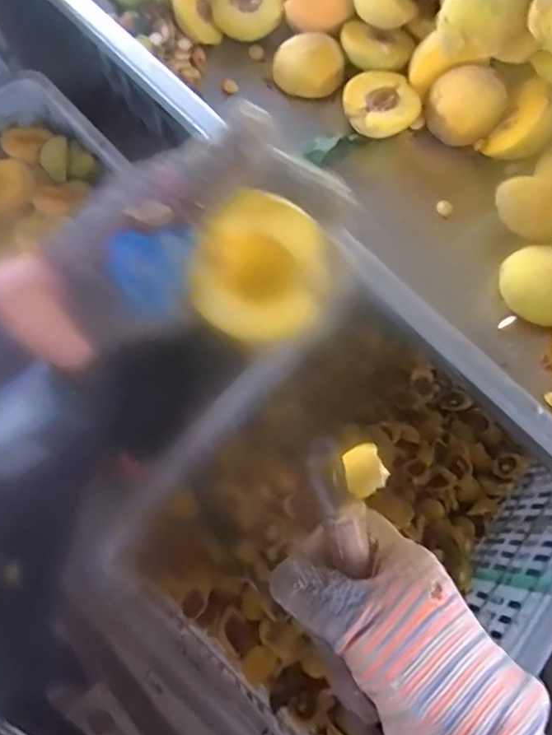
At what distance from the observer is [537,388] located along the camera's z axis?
1.345 feet

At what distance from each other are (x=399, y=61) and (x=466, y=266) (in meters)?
0.201

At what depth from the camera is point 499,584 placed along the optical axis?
1.955 ft

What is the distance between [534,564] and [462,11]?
0.515 m

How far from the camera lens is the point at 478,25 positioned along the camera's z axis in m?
0.385

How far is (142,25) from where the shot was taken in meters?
0.468

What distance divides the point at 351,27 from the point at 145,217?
38.1 cm

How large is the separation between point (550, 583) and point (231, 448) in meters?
0.354

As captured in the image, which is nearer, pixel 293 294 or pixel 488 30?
pixel 293 294

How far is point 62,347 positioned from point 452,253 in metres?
0.400

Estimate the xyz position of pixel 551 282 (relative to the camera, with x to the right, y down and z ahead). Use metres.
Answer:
(0.200, -0.063, 0.389)

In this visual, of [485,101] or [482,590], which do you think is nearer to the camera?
[485,101]

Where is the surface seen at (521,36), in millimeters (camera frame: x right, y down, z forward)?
(186, -252, 389)

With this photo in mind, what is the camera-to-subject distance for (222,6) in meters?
0.484

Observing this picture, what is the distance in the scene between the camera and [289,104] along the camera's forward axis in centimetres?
49.6

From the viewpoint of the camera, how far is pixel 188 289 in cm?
23.8

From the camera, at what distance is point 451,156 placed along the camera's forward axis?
0.485 meters

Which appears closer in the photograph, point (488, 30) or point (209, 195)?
point (209, 195)

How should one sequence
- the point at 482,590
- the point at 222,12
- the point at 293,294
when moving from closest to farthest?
the point at 293,294, the point at 222,12, the point at 482,590

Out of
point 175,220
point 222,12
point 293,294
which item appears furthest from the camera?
point 222,12

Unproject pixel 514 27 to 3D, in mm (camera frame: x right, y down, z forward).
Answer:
(178, -255, 382)

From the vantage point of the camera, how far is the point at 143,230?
211 mm

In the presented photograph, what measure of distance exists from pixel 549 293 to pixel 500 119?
0.552ft
